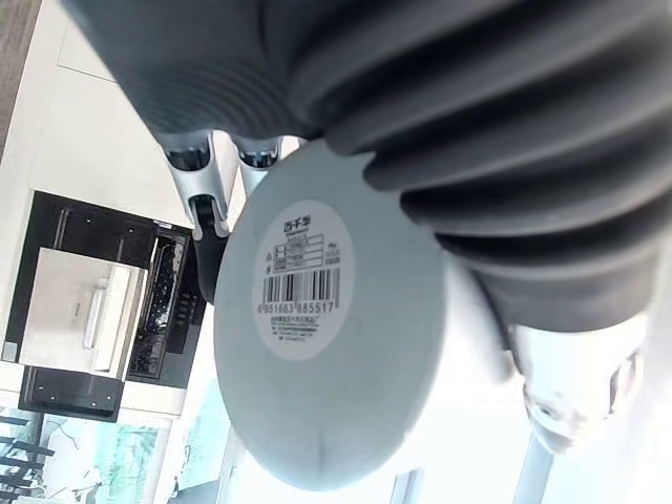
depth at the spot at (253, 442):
9.3 centimeters
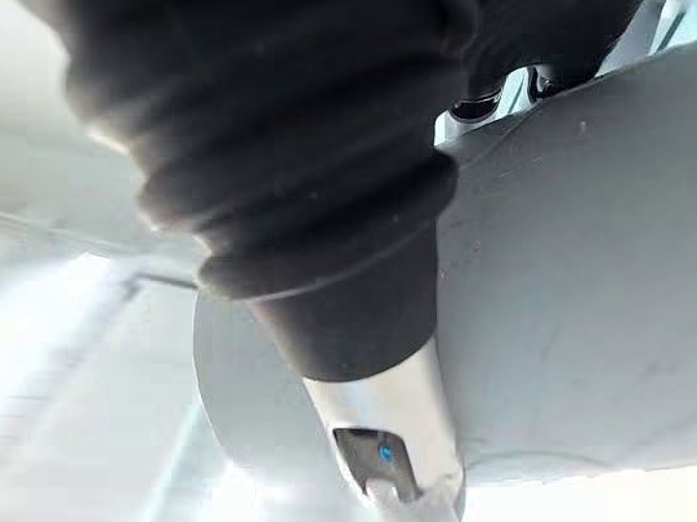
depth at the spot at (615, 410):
8.2 centimeters
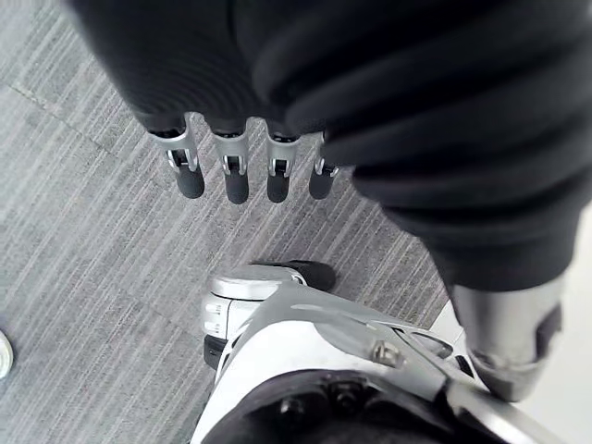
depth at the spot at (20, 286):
52.4 centimeters
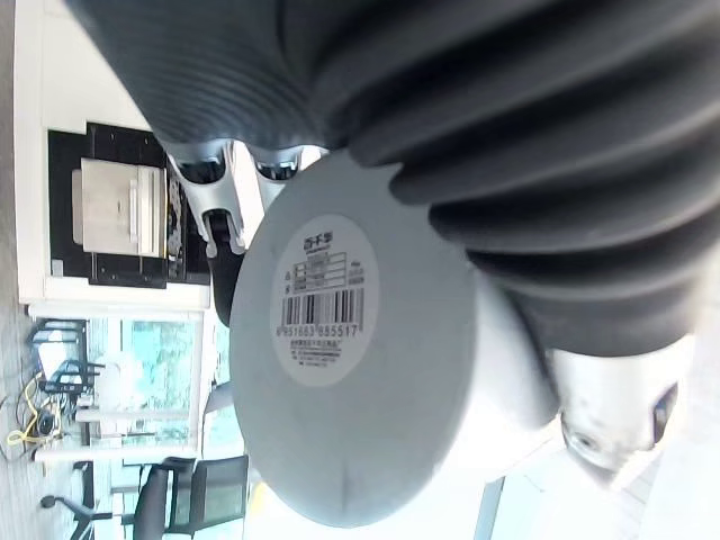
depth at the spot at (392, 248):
7.2 centimeters
